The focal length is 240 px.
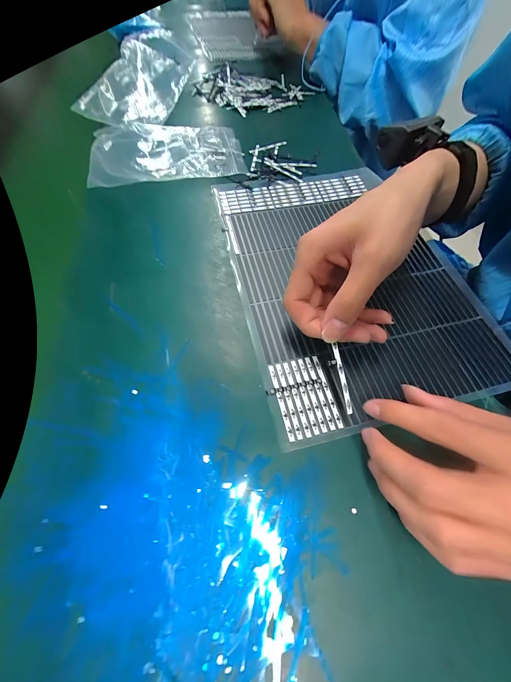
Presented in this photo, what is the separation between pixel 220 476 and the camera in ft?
0.553

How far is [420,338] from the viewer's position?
8.86 inches

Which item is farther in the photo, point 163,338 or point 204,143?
point 204,143

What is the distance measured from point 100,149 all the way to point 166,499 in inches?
15.96

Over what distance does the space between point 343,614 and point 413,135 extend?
36.3 cm

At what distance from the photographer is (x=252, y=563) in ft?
0.488

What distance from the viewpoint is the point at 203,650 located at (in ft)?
0.432

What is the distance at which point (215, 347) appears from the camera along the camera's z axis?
21.1cm

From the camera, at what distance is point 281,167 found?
1.073 feet

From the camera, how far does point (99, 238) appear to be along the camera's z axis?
0.878 feet

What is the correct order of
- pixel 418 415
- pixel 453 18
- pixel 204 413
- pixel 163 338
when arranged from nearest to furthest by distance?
pixel 418 415, pixel 204 413, pixel 163 338, pixel 453 18

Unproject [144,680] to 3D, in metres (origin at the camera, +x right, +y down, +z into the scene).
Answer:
(-0.057, 0.176, 0.126)

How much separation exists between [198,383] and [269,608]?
0.470ft

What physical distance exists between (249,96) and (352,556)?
593 mm

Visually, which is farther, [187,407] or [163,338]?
[163,338]

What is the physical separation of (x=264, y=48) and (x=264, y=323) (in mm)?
661

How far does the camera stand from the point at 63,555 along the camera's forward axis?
5.74 inches

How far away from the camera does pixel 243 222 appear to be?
0.928 ft

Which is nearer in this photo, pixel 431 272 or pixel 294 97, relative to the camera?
pixel 431 272

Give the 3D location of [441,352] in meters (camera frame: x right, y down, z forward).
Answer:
(0.167, 0.010, 0.219)

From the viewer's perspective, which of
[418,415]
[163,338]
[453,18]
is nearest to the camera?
[418,415]

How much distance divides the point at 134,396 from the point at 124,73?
1.705 feet

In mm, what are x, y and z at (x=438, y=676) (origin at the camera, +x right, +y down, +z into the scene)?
(100, 184, 133)
